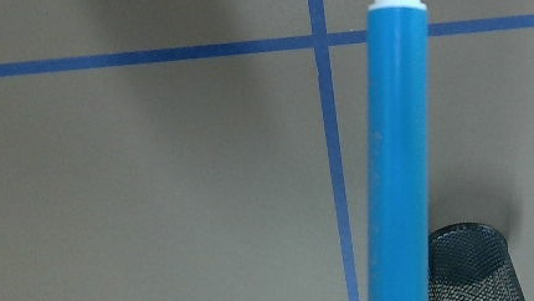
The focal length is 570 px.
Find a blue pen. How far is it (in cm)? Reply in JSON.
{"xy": [398, 14], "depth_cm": 12.8}
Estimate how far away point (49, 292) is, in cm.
52.6
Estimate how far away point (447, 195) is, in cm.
47.8
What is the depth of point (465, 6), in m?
0.383
